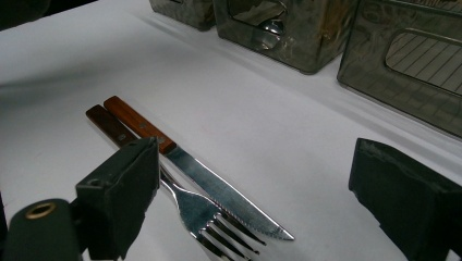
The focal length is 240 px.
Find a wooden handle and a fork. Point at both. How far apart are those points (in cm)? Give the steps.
Wooden handle: pixel (101, 117), depth ≈ 21.1 cm
Fork: pixel (203, 214), depth ≈ 15.0 cm
Gap in the image plane ≈ 11.8 cm
Depth gap = 21.1 - 15.0 = 6.1 cm
Distance = √(gap in the image plane² + depth gap²) = √(11.8² + 6.1²) = 13.3 cm
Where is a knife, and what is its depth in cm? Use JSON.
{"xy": [223, 194], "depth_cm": 15.8}
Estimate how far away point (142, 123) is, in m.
0.200
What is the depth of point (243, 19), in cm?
27.1
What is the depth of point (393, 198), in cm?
7.3
